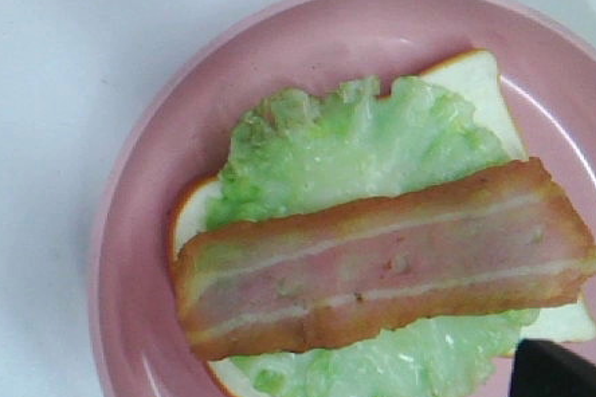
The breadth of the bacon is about 4.3 centimetres.
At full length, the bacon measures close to 13.6 centimetres.
